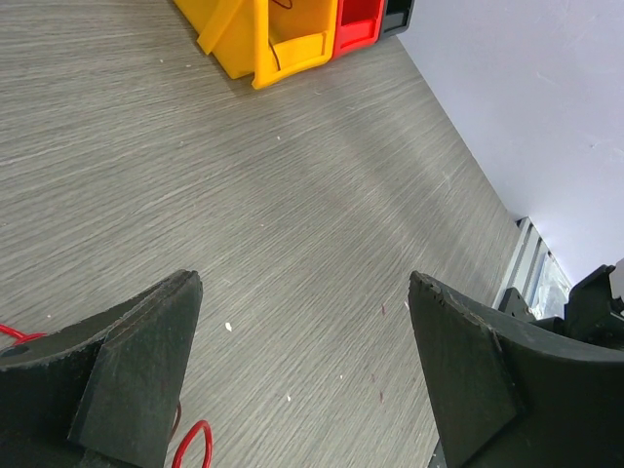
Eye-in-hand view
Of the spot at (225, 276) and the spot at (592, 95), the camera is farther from the spot at (592, 95).
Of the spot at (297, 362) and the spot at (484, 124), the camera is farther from the spot at (484, 124).
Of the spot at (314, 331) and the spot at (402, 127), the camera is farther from the spot at (402, 127).
